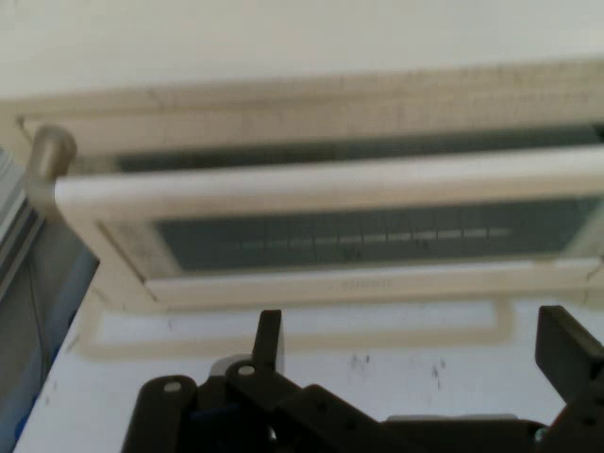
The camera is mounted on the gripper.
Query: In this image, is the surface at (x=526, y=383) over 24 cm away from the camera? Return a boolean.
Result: True
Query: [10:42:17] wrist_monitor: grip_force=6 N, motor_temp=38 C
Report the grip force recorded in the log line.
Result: The recorded grip force is 6 N.
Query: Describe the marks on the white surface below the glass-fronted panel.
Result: The white surface has a tan band and a few small dark smudges.
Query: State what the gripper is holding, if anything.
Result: Nothing visible between its fingers
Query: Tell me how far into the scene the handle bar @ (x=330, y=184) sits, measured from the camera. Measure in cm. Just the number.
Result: 29.8
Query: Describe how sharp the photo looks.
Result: Soft and slightly blurry
